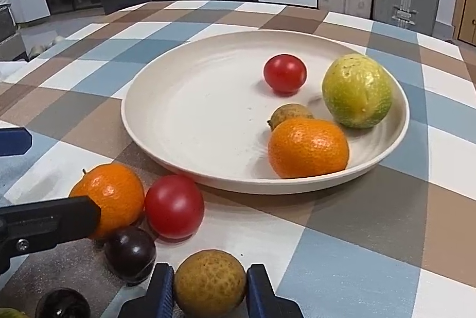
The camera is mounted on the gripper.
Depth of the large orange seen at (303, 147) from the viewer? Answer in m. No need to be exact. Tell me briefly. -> The large orange seen at (303, 147) sits 0.14m from the camera.
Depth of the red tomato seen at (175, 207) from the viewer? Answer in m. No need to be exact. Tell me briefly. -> The red tomato seen at (175, 207) sits 0.14m from the camera.
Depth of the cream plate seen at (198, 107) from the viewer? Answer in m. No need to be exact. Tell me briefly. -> The cream plate seen at (198, 107) sits 0.23m from the camera.
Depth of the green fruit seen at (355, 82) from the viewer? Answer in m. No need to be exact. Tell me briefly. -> The green fruit seen at (355, 82) sits 0.16m from the camera.
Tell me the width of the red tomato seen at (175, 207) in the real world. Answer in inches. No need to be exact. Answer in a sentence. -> A gripper closing on the red tomato seen at (175, 207) needs an opening of about 1in.
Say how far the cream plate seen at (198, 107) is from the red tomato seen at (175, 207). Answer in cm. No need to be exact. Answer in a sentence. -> The distance from the cream plate seen at (198, 107) to the red tomato seen at (175, 207) is 11cm.
